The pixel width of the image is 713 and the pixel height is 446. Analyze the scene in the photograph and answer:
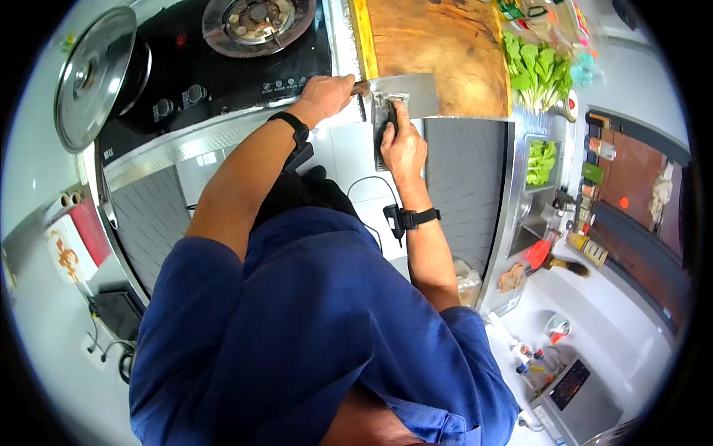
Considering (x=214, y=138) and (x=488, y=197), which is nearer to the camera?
(x=214, y=138)

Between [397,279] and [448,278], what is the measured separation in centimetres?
14.4

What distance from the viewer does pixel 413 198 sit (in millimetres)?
417

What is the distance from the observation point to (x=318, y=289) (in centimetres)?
23.9

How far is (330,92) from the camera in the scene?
37.9 centimetres

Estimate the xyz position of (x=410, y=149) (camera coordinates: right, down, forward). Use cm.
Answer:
(11.3, -12.9, 40.4)

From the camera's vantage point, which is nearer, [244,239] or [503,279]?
[244,239]

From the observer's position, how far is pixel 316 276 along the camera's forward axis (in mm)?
255

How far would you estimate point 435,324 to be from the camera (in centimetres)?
24.7

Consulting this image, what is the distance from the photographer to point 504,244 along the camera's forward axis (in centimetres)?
83.7

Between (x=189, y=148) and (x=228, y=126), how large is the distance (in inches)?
4.51

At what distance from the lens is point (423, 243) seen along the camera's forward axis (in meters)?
0.402

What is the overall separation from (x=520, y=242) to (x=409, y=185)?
1761 mm

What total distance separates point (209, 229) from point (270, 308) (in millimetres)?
99

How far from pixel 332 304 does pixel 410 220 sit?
0.250 metres

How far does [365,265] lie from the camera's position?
300 mm

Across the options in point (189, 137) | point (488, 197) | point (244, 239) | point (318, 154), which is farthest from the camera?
point (318, 154)

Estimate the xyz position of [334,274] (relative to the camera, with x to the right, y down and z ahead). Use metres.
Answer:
(-0.018, 0.066, 0.265)

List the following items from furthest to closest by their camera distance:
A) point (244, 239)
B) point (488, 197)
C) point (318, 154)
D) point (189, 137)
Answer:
point (318, 154)
point (488, 197)
point (189, 137)
point (244, 239)

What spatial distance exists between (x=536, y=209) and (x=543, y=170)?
292 millimetres

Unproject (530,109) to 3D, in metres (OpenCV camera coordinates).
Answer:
(0.687, -0.418, 0.590)

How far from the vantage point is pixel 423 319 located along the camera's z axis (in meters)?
0.247
